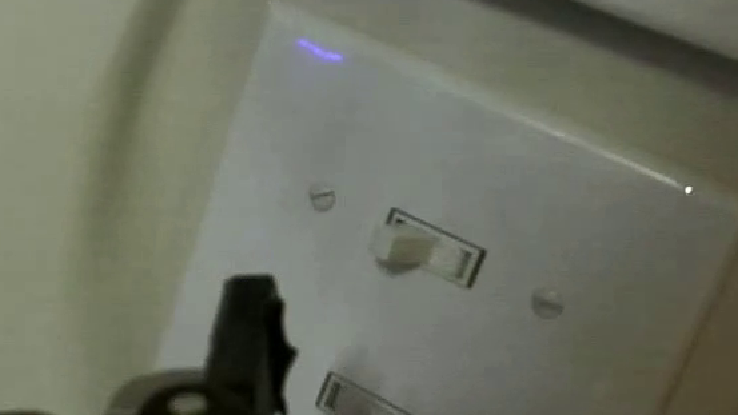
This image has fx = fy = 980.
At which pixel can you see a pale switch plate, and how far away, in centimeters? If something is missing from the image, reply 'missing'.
(637, 216), 21.6 centimeters
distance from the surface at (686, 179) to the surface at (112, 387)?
16.4 centimeters
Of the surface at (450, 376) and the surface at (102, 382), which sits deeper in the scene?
the surface at (102, 382)
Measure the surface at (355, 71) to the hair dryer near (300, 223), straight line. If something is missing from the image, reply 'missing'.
missing
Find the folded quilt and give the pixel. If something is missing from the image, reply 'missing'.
missing
